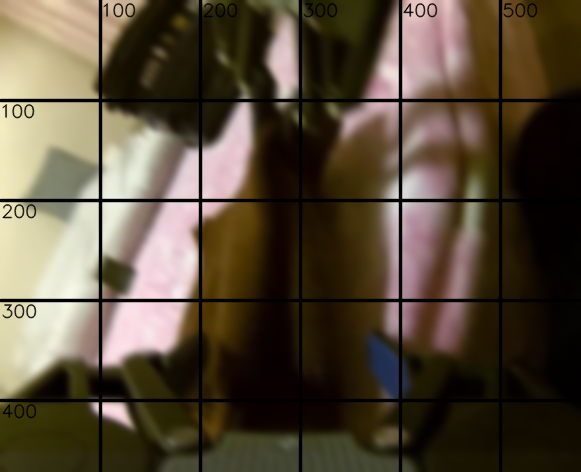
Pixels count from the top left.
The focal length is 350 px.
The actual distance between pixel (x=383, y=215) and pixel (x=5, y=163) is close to 2275 millimeters.
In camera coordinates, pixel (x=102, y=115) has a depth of 1962 millimeters.
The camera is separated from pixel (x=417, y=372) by 91 millimeters.
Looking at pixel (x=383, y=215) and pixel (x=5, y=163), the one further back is pixel (x=5, y=163).
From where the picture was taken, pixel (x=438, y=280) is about 166 millimeters away.
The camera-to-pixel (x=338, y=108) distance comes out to 151 millimeters.
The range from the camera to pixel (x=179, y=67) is 728 millimeters.
